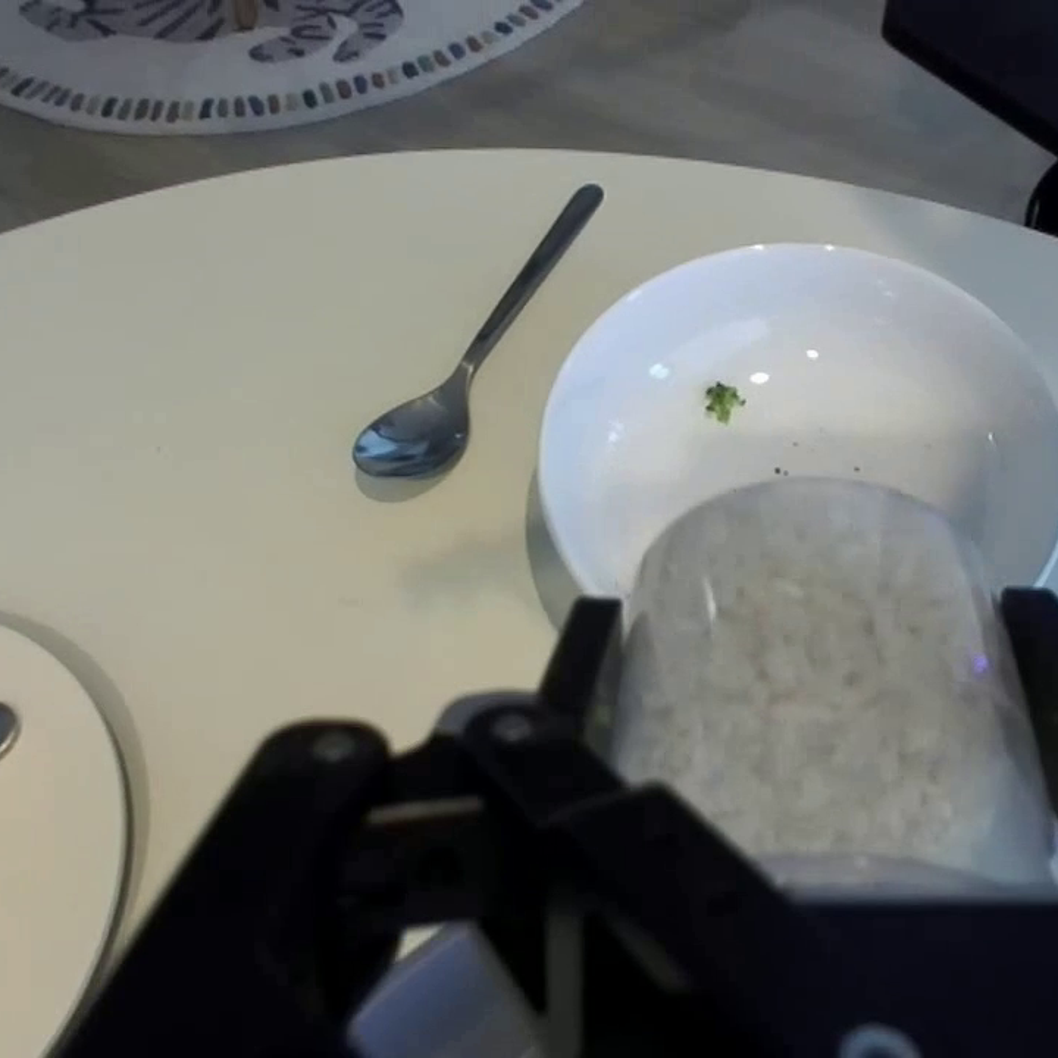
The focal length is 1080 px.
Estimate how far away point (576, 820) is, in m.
0.096
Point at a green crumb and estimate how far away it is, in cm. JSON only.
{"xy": [722, 394], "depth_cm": 42.7}
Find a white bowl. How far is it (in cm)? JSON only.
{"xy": [885, 376], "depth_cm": 41.7}
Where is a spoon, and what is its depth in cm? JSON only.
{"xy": [409, 443], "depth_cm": 42.2}
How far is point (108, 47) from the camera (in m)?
1.796
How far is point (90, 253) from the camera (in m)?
0.510
